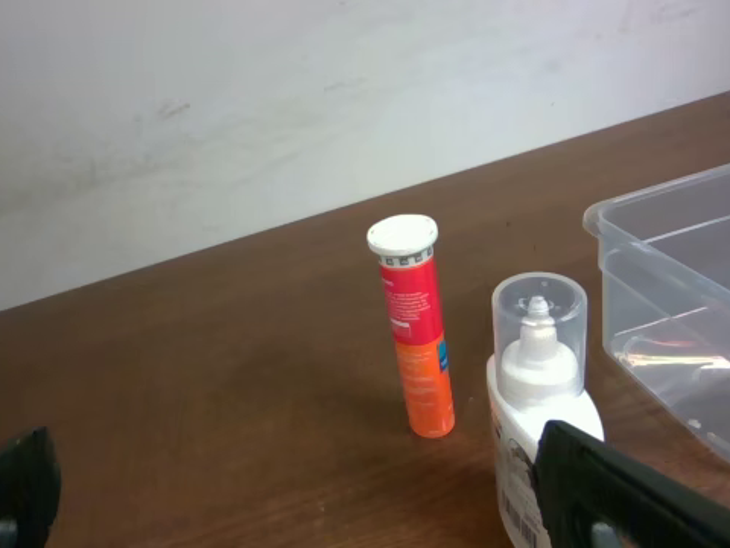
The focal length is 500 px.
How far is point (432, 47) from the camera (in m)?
0.568
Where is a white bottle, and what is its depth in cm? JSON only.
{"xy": [537, 395], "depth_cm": 18.0}
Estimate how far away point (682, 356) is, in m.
0.255
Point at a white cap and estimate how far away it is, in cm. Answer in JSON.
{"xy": [402, 235], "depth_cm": 24.0}
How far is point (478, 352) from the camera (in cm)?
35.4
